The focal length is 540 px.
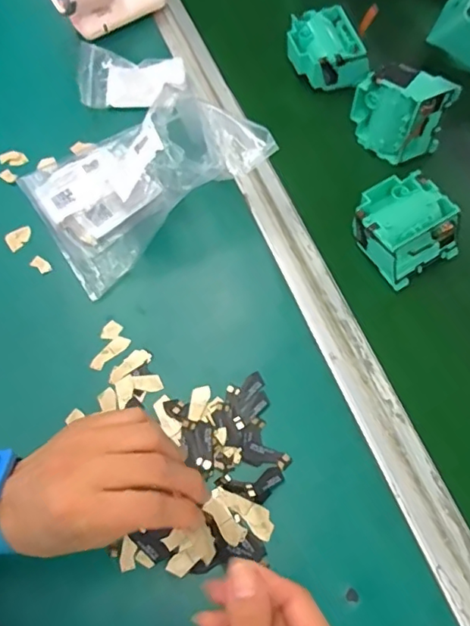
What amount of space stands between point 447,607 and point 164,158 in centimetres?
39.6

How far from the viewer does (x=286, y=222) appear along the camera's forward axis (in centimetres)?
51.4

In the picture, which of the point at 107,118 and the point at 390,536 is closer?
the point at 390,536

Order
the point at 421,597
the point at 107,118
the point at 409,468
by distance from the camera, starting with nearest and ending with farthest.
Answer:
the point at 421,597
the point at 409,468
the point at 107,118

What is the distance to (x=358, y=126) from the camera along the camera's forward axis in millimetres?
553

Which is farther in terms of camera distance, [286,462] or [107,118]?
[107,118]

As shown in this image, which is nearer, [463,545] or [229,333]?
[463,545]

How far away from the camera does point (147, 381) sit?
1.422 ft

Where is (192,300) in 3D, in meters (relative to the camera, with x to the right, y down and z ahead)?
(-0.037, -0.010, 0.471)

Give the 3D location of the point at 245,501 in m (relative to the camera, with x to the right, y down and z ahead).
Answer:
(0.007, 0.138, 0.382)

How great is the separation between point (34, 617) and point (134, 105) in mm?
482

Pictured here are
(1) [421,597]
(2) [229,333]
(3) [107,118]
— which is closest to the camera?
(1) [421,597]

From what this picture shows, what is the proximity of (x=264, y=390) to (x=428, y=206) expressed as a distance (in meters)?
0.21

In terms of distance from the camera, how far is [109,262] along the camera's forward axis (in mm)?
488

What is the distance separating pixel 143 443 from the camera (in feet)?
0.93

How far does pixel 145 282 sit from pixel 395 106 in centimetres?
27.2

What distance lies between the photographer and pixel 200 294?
0.47 meters

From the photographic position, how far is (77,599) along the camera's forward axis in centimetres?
36.3

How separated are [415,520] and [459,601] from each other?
0.06m

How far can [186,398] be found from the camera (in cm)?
42.4

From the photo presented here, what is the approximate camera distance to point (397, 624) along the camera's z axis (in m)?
0.34

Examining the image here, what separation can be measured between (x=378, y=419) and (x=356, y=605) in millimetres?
137

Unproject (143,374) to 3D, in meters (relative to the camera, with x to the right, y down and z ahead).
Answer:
(-0.074, 0.051, 0.437)
